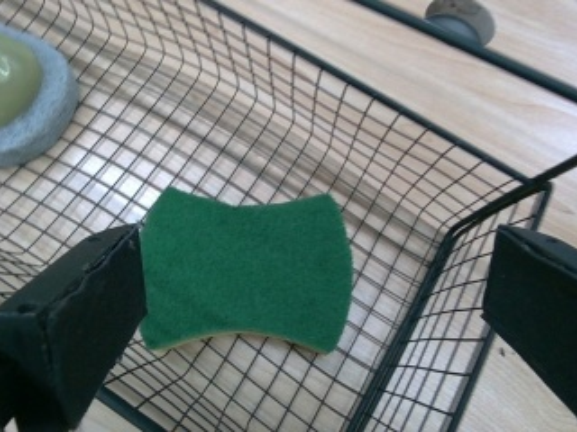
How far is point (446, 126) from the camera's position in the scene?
0.808ft

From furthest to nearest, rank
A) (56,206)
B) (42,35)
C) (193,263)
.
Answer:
(42,35) → (56,206) → (193,263)

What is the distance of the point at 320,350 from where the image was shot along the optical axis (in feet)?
0.57

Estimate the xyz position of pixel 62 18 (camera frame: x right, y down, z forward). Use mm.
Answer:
(-149, -130, 253)

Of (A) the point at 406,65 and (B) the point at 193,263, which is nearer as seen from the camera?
(B) the point at 193,263

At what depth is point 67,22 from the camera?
252 millimetres

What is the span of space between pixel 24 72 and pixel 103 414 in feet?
0.58

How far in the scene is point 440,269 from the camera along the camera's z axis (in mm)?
210

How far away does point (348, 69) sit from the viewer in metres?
0.26

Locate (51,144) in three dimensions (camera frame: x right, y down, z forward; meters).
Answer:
(-0.135, -0.041, 0.219)

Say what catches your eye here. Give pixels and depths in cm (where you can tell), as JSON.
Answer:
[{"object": "flat green scouring sponge", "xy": [247, 265], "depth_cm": 17.9}, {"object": "black wire basket", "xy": [478, 211]}]

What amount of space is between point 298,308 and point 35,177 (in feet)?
0.54

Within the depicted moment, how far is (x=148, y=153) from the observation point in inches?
8.87

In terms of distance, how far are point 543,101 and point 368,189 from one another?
13.9 centimetres

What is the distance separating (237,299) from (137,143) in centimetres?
11.6

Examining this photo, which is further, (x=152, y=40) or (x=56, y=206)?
(x=152, y=40)

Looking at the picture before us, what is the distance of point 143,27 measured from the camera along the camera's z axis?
0.832 ft

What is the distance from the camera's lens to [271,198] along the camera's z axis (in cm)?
22.0
